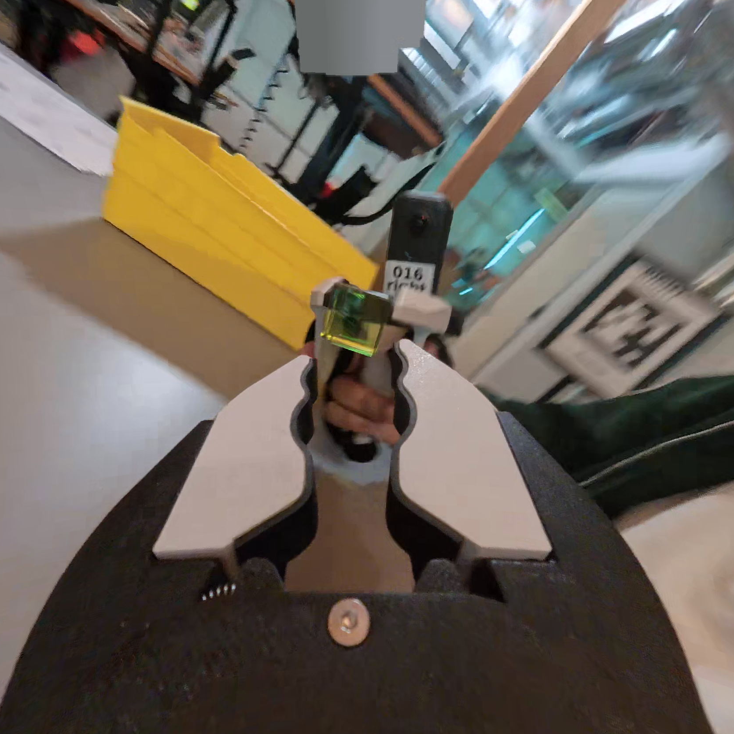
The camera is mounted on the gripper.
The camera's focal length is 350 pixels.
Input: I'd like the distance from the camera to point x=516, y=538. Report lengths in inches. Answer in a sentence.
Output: Point x=516, y=538 has a depth from the camera of 2.5 in.
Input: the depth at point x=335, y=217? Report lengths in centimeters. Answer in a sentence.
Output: Measured from the camera, point x=335, y=217 is 210.1 cm away.
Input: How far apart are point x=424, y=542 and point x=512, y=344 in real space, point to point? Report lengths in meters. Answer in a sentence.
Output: The Euclidean distance from point x=424, y=542 to point x=512, y=344 measures 3.321 m.
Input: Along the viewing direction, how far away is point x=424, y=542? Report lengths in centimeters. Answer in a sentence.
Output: The camera sees point x=424, y=542 at a depth of 6.8 cm.
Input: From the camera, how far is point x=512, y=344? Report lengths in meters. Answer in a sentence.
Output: Point x=512, y=344 appears at a camera distance of 3.139 m.
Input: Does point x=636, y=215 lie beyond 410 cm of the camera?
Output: No.
